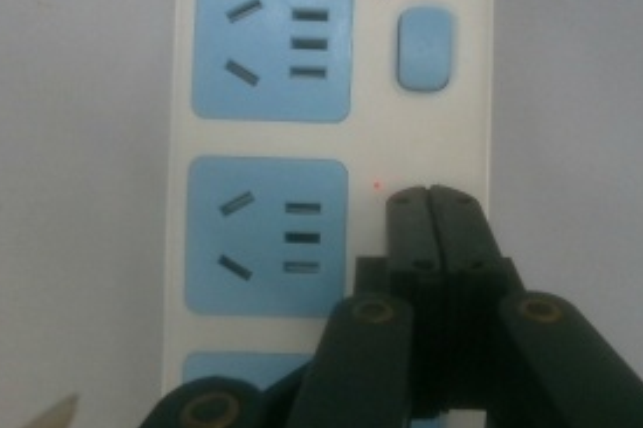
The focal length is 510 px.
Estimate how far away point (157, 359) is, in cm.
13.7
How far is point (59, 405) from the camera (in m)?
0.136
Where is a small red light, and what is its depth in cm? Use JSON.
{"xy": [377, 185], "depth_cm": 11.0}
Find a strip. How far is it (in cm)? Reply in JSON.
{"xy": [274, 148], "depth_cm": 11.0}
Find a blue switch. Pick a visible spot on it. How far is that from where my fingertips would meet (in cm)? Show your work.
Where the fingertips would meet: pixel (422, 223), depth ≈ 11.2 cm
Blue switch: pixel (426, 45), depth ≈ 11.0 cm
Forward = object depth - fingertip depth = 11.0 - 11.2 = -0.2 cm
Right of the fingertips ≈ 0.1 cm
Down from the fingertips ≈ -3.9 cm
Total distance = √(forward² + right² + down²) = √((-0.2)² + 0.1² + (-3.9)²) = 3.9 cm
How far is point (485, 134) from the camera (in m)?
0.111
